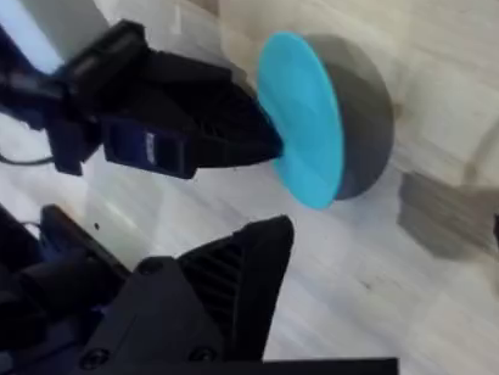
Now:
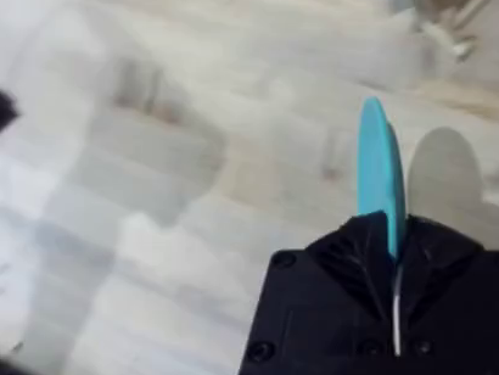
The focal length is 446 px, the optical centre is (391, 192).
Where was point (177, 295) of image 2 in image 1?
[222, 216]
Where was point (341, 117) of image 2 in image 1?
[419, 28]
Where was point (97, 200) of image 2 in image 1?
hidden
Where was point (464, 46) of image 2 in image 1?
out of view
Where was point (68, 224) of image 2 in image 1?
hidden
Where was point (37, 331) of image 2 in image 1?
[108, 218]
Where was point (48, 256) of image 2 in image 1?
hidden
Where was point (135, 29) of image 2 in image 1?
out of view
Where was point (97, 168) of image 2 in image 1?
hidden
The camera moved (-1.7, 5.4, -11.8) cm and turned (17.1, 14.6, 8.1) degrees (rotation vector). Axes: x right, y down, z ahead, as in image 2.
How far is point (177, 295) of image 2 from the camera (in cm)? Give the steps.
Match in image 1: (222, 216)
Lens distortion: small
Corrected for the turn = (222, 216) rotated by (-17.1, -14.6, -8.1) degrees = (71, 411)
Parallax in y = 411 - 295 = 116 px
Pixels from centre = 411 - 192 = 219 px
Depth = (focal length * move down - pixels from centre * move ahead) / parallax = (446 * 5.4 - 219 * (-11.8)) / 116 = (2408.4 - (-2584.2)) / 116 = 4992.6 / 116 = 43.0 cm
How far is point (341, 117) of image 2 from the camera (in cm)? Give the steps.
Match in image 1: (419, 28)
Lens distortion: small
Corrected for the turn = (419, 28) rotated by (-17.1, -14.6, -8.1) degrees = (292, 172)
Parallax in y = 172 - 117 = 55 px
Pixels from centre = 172 - 192 = -20 px
Depth = (focal length * move down - pixels from centre * move ahead) / parallax = (446 * 5.4 - (-20) * (-11.8)) / 55 = (2408.4 - 236) / 55 = 2172.4 / 55 = 39.5 cm
